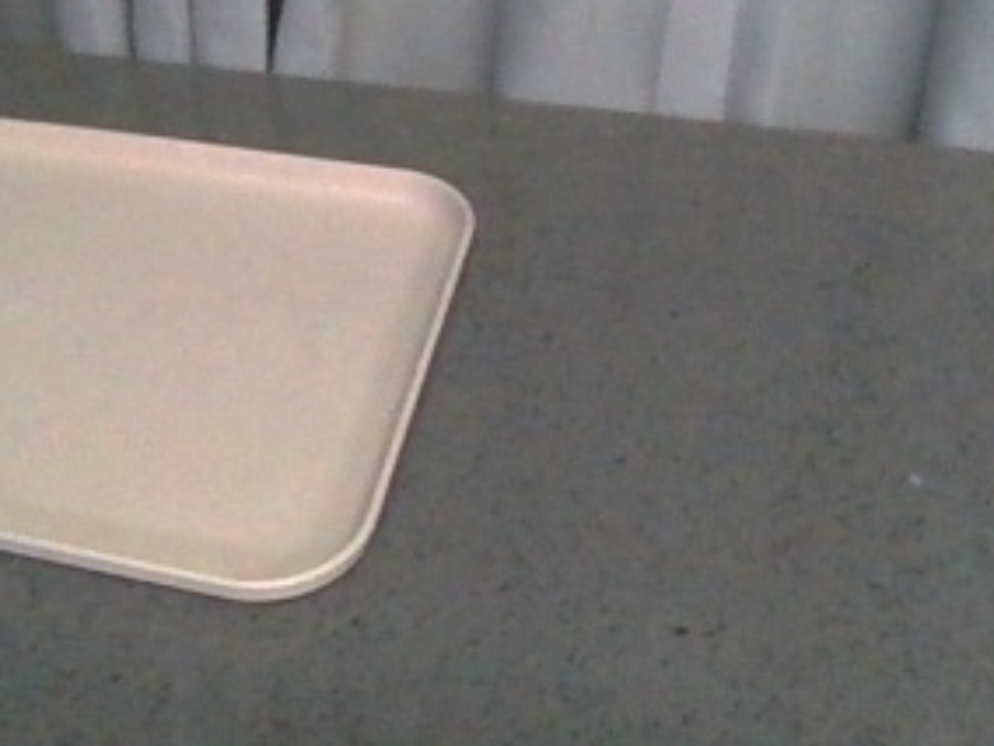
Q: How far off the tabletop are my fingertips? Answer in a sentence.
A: The drop is 24.0 cm.
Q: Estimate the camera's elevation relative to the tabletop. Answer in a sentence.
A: The camera is at 31.3 cm.
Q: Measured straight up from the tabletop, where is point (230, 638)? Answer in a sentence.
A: It's 0.0 cm up.
